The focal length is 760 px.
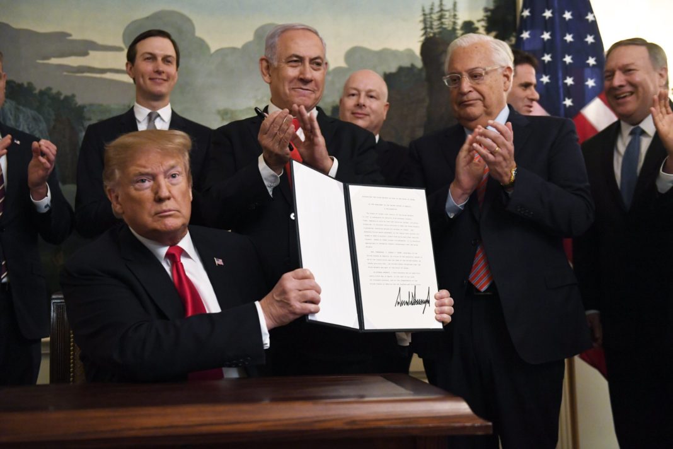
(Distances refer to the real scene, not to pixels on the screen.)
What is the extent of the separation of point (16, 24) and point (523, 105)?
3.61 meters

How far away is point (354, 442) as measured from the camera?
1.71 metres

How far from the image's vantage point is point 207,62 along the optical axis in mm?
5488

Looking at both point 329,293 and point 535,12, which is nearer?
point 329,293

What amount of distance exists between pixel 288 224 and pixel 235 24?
2.90 metres

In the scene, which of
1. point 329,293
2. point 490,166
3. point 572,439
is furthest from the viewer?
point 572,439

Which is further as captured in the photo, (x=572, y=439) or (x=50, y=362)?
(x=572, y=439)

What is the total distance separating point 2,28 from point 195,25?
4.40 ft

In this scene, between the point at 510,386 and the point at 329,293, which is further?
the point at 510,386

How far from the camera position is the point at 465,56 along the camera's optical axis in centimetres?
343

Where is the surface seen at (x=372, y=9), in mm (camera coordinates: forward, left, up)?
(5633, -269, 1597)

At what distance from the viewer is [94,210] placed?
3756mm

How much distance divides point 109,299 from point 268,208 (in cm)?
89

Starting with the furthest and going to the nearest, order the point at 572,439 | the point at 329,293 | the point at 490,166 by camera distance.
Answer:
1. the point at 572,439
2. the point at 490,166
3. the point at 329,293

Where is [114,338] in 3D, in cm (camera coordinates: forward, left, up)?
(230, 67, -35)

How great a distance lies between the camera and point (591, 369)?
5.38 m

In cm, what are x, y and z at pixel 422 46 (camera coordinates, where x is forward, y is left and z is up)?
(565, -64, 132)

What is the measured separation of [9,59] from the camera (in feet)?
17.5

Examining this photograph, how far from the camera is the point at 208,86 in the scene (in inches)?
216

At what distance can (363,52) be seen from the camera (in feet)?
18.4

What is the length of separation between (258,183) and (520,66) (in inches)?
115

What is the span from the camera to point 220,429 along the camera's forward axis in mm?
1588

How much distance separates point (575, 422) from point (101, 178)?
347 cm
